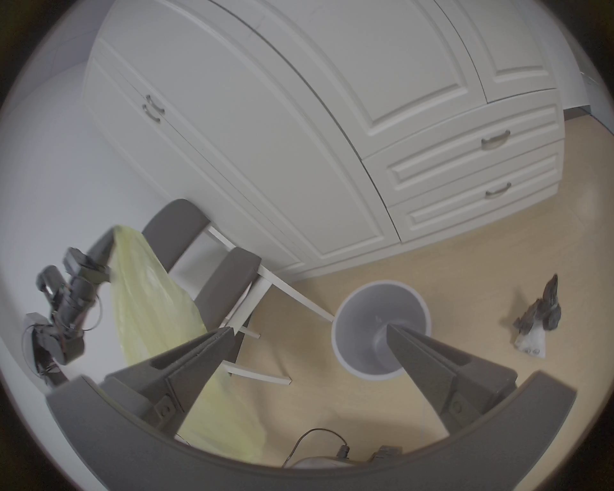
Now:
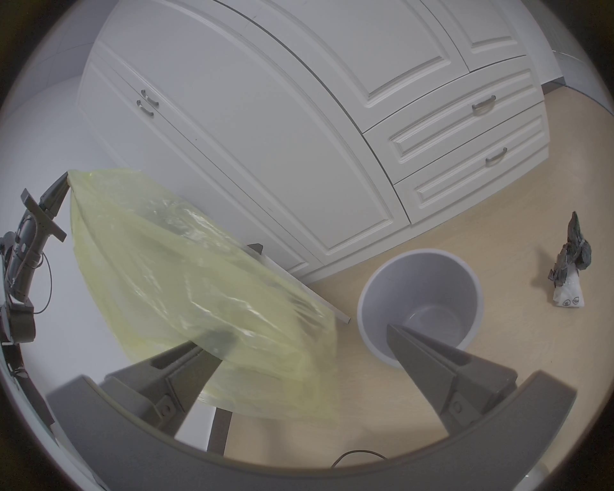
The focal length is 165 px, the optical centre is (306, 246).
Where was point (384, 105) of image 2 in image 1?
[387, 133]
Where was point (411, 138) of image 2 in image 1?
[410, 167]
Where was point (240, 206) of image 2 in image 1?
[244, 210]
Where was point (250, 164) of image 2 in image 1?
[253, 176]
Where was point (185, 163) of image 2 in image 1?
[192, 168]
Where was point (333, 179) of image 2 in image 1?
[330, 198]
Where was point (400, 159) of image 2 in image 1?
[397, 186]
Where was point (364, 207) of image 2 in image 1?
[357, 223]
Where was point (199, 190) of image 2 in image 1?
[206, 193]
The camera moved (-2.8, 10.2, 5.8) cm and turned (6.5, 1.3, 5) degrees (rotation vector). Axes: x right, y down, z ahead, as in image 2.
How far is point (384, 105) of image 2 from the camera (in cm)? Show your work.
Same point in image 1: (387, 133)
Lens distortion: too large to triangulate
Depth ≈ 31.6 cm
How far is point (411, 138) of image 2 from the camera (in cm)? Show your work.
Same point in image 1: (410, 167)
Lens distortion: too large to triangulate
Depth ≈ 35.7 cm
